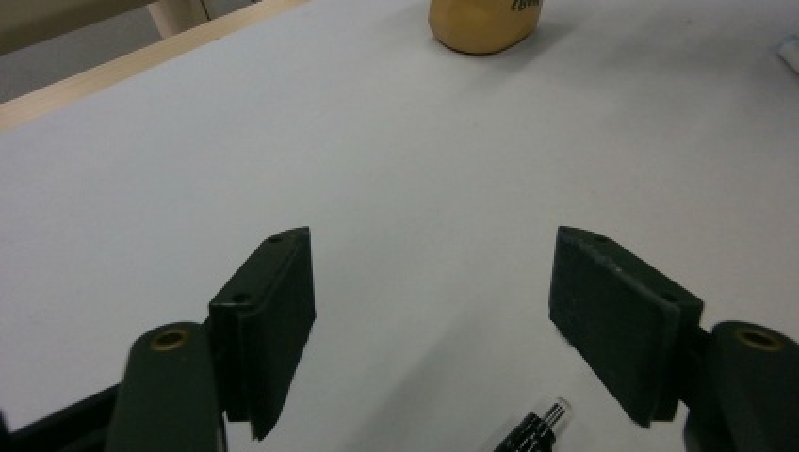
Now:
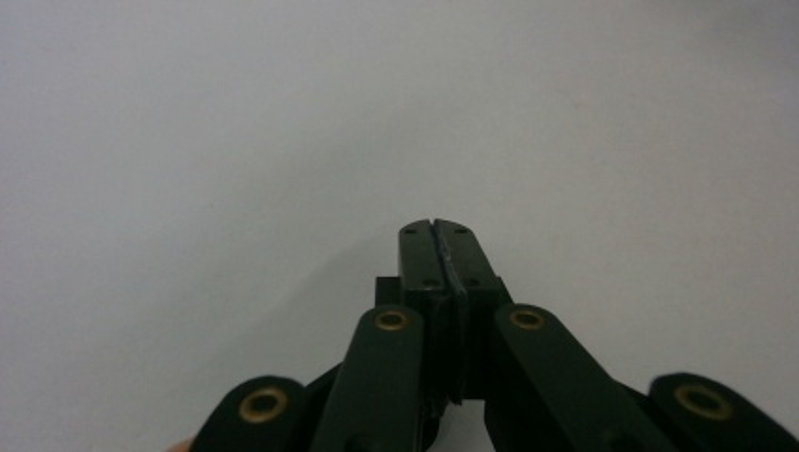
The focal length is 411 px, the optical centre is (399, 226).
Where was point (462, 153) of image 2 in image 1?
[514, 241]
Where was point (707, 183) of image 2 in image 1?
[716, 241]
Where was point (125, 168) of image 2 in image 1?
hidden
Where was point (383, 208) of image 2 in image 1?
[461, 291]
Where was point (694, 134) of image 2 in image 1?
[694, 204]
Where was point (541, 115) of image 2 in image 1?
[569, 204]
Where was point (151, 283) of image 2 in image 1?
hidden
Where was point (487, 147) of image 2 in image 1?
[532, 234]
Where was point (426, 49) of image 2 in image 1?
[466, 165]
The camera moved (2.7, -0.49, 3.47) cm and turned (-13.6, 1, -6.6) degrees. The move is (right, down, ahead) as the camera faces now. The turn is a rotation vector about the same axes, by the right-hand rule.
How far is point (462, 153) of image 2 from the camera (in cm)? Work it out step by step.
Same point in image 1: (514, 241)
Lens distortion: small
Corrected for the turn = (514, 241) rotated by (13.6, -1, 6.6) degrees = (511, 156)
Disparity in x = 511 - 462 = 49 px
Pixels from centre = 511 - 399 = 112 px
Depth = (focal length * move right - pixels from centre * move ahead) / disparity = (411 * 2.7 - 112 * 3.47) / 49 = (1109.7 - 388.64) / 49 = 721.06 / 49 = 14.7 cm
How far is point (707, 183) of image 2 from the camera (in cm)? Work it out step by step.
Same point in image 1: (716, 241)
Lens distortion: small
Corrected for the turn = (716, 241) rotated by (13.6, -1, 6.6) degrees = (709, 179)
Disparity in y = 179 - 183 = -4 px, too small to triangulate
Depth: about 14.3 cm
